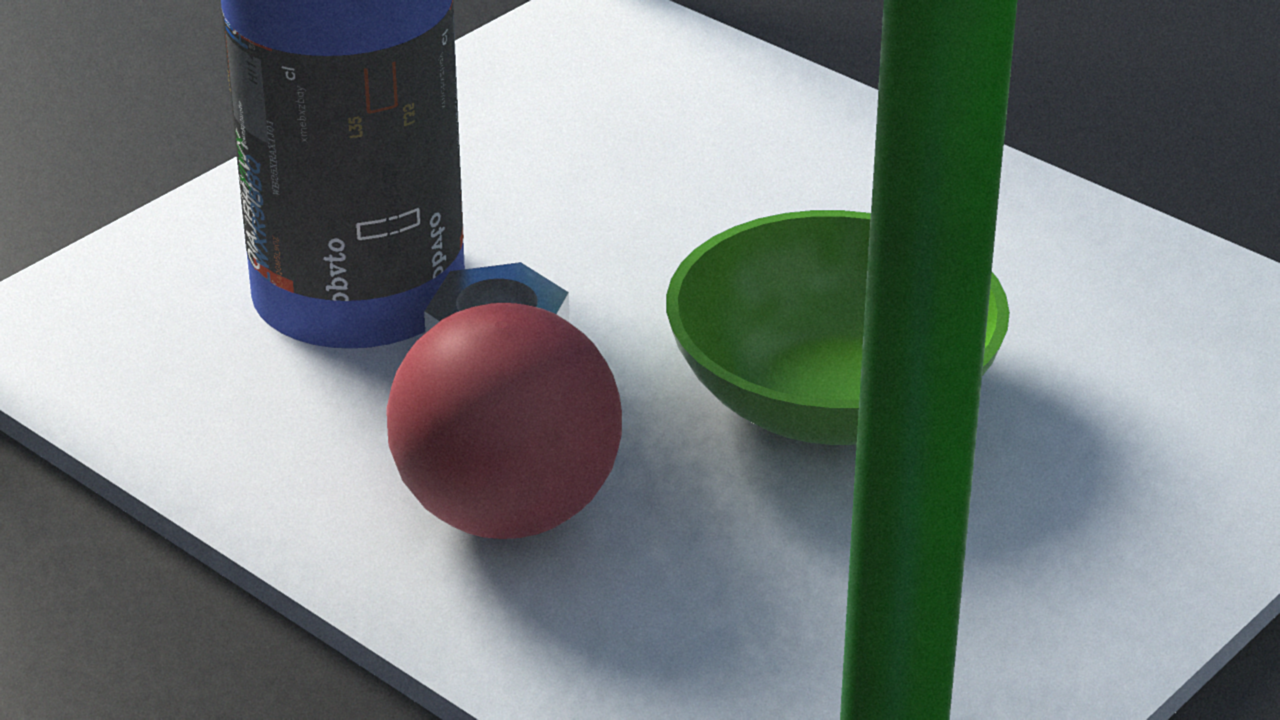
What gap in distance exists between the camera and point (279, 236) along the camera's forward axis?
2.255 ft

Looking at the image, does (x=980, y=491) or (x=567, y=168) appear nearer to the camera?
(x=980, y=491)

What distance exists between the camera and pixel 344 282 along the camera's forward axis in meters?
0.69

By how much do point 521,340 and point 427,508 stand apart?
4.7 centimetres

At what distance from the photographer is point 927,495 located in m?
0.45

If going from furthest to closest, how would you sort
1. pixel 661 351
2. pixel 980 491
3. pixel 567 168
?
pixel 567 168 → pixel 661 351 → pixel 980 491

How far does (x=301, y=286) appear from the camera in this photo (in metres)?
0.69

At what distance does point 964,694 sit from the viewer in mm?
599

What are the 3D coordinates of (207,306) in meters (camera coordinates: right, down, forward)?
(-0.113, -0.014, 0.717)

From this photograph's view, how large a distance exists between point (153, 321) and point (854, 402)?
0.19 meters

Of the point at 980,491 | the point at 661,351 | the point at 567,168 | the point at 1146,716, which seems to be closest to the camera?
the point at 1146,716

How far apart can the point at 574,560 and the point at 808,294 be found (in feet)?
0.36

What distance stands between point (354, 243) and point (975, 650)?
0.616 feet

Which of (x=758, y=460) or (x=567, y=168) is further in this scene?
(x=567, y=168)

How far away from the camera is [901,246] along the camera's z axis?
423mm

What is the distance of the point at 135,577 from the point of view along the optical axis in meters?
0.64

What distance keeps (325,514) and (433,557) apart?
3.1cm

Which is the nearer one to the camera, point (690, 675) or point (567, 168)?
point (690, 675)

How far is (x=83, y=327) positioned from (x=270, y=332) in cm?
4.9

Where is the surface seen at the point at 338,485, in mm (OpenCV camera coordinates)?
(-72, 30, 657)

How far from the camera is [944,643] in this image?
47.3 centimetres

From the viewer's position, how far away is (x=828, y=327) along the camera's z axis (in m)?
0.70

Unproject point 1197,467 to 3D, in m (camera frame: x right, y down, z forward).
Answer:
(0.135, 0.026, 0.663)
